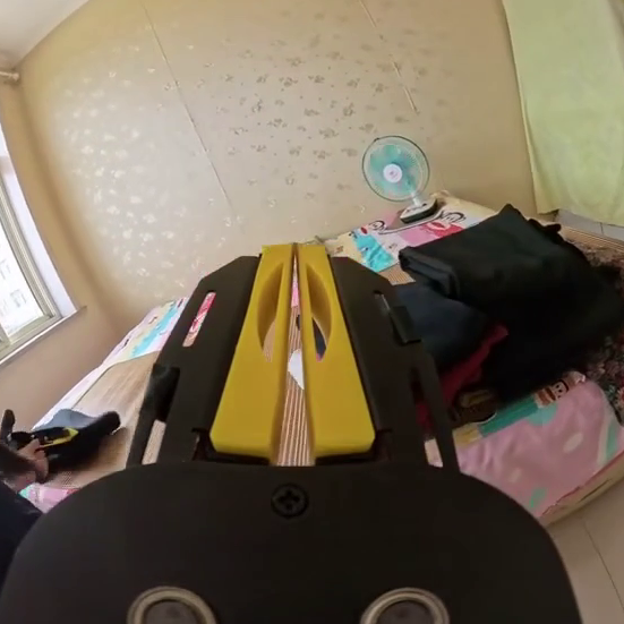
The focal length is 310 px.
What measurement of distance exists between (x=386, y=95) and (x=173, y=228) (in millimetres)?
1534

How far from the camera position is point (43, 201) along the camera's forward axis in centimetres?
165.0

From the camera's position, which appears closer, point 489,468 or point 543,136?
point 489,468

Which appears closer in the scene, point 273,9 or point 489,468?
point 489,468

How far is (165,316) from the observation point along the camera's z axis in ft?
6.02

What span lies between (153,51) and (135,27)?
24.0 centimetres

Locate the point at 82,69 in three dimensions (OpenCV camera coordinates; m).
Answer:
(-1.518, -1.527, 1.302)

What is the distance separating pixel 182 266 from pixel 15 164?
1.48 meters

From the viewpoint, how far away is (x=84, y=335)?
73.91 inches

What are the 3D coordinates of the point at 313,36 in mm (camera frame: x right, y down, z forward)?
(32, -1500, 1310)

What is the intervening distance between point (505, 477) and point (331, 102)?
1790mm

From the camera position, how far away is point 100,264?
6.465 ft

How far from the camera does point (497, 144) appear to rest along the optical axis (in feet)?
5.21

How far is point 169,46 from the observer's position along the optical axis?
1291mm

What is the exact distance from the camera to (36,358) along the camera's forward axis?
4.839 ft

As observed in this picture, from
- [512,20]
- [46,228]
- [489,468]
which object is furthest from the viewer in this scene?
[46,228]

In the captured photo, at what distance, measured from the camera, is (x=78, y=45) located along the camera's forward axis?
1.22m

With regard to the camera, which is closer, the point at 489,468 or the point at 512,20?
the point at 489,468

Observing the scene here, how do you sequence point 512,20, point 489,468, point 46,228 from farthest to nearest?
point 46,228 > point 512,20 > point 489,468

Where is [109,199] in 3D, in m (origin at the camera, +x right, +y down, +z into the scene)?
(-1.360, -0.707, 1.743)

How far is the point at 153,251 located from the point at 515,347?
206.3 centimetres

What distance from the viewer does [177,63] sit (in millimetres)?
1348

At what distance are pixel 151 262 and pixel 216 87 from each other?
120.9 centimetres
